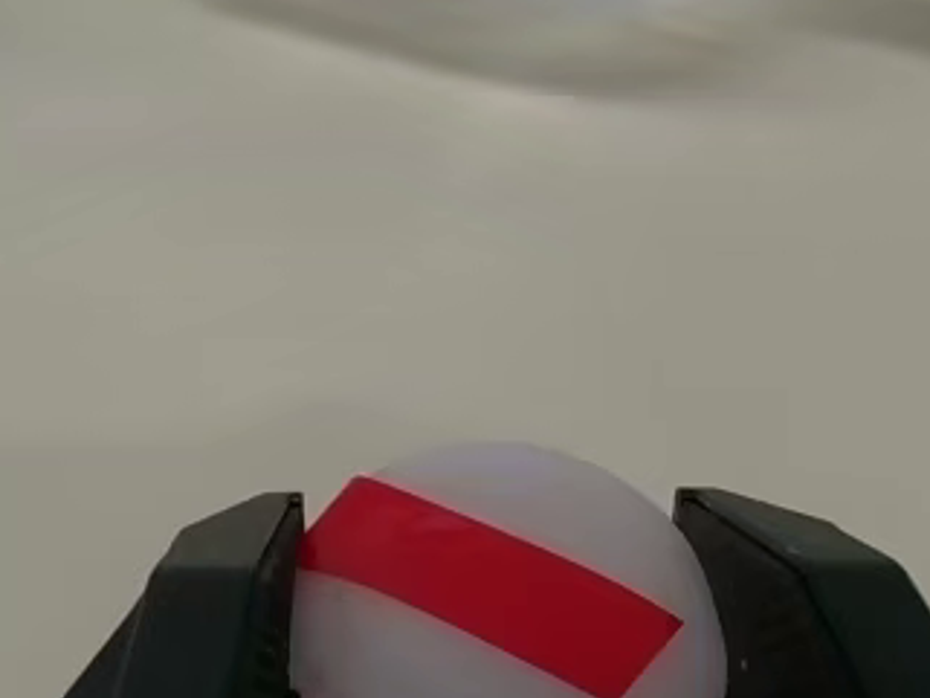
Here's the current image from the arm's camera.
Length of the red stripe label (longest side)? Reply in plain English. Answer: Approximately 2.7 cm.
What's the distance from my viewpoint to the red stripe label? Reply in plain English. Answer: Around 8.2 cm.
